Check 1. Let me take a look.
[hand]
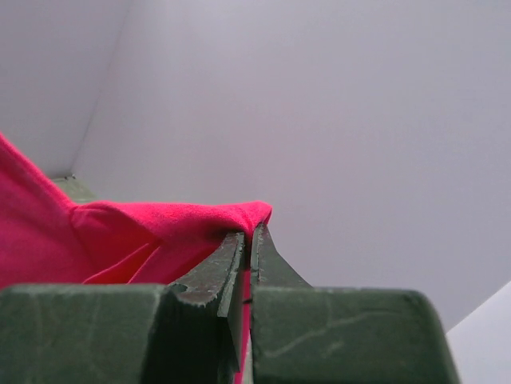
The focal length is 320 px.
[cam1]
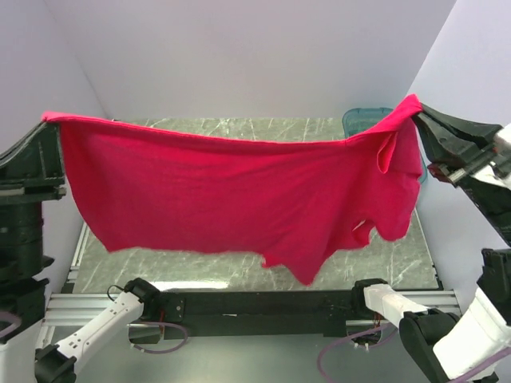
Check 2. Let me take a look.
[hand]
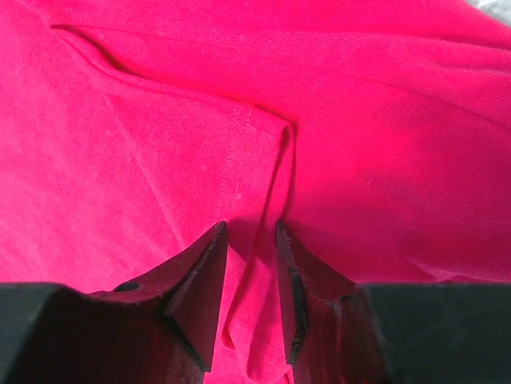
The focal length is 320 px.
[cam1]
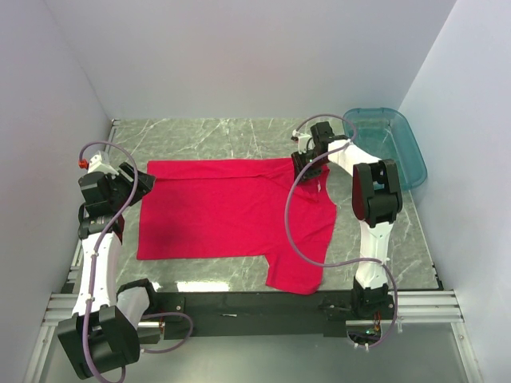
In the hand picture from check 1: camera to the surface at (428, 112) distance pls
25.1 in
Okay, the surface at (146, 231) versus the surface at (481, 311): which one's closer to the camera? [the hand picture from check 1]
the surface at (146, 231)
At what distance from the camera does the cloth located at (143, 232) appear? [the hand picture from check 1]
5.6 in
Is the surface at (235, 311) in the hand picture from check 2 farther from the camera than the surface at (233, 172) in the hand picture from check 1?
no
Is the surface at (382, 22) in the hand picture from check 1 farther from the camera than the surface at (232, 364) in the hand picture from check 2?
yes
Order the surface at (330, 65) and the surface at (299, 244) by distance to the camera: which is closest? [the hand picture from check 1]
the surface at (330, 65)
